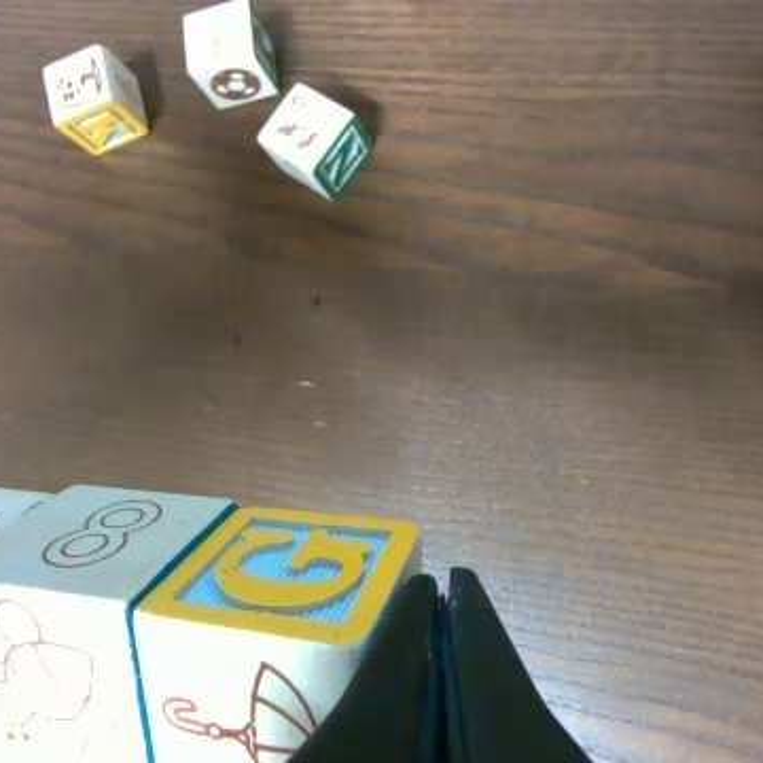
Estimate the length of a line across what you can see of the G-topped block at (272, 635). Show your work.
True size ~ 2.8 cm
Opposite edges: (136, 635), (365, 635)
Apparent size = 365 - 136 = 229 px
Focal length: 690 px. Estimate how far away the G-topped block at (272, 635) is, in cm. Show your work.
Distance = focal length * true size / apparent size = 690 * 2.8 / 229 = 8.4 cm
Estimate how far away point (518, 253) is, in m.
0.277
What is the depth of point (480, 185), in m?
0.285
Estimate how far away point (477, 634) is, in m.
0.073
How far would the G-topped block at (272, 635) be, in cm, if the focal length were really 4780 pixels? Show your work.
Distance = focal length * true size / apparent size = 4780 * 2.8 / 229 = 58.4 cm
